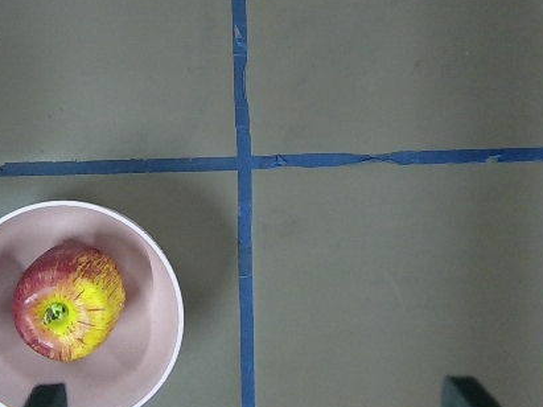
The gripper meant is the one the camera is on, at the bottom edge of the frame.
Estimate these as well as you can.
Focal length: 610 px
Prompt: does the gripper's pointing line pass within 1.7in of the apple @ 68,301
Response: Nope

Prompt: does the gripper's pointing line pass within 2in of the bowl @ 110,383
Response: Nope

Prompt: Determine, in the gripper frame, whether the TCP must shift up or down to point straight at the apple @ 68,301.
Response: down

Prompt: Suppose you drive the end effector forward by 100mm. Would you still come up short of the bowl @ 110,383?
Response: Yep

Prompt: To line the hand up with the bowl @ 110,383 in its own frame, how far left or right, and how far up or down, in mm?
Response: left 78 / down 111

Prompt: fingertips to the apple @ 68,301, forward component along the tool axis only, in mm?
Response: 229

